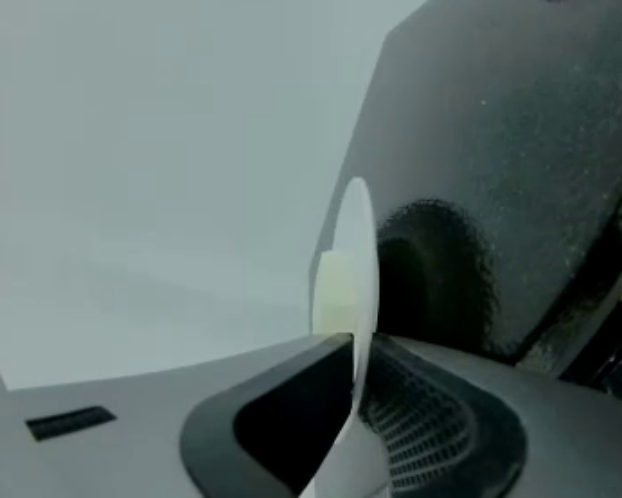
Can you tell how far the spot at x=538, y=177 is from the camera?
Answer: 0.069 m
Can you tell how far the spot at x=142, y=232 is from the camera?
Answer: 0.485 m
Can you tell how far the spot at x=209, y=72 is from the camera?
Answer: 0.344 m
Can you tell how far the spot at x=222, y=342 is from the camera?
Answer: 0.600 m
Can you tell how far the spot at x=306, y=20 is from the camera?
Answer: 0.302 m
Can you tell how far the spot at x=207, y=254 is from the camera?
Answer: 0.503 m
